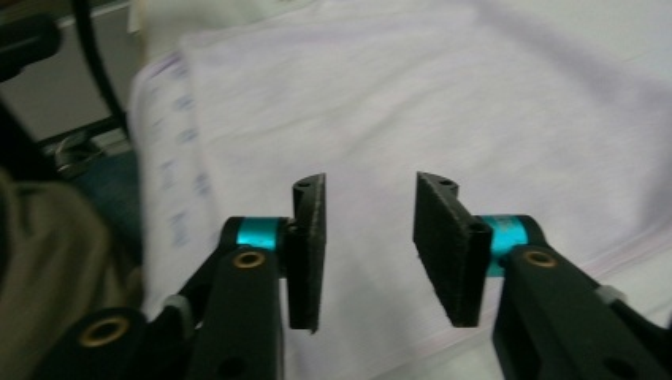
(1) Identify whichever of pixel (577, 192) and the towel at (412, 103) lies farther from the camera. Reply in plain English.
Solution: The towel at (412, 103) is farther.
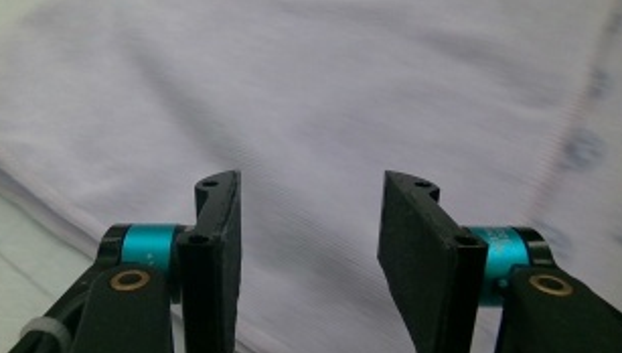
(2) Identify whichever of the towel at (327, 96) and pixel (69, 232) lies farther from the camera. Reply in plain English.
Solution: The towel at (327, 96) is farther.
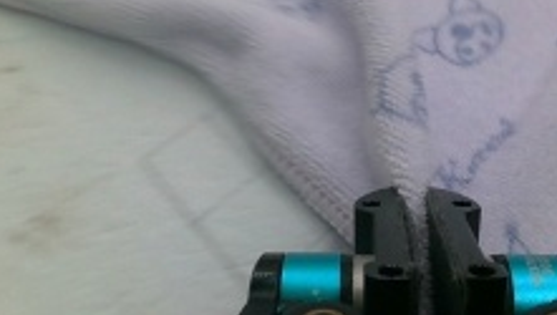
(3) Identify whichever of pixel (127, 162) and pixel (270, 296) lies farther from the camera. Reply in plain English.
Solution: Pixel (127, 162) is farther.
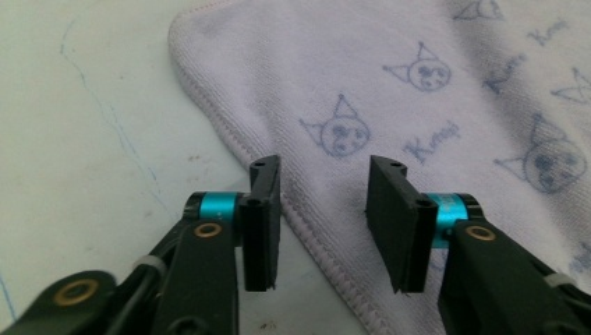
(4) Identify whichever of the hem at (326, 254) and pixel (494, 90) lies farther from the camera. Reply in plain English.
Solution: Pixel (494, 90) is farther.
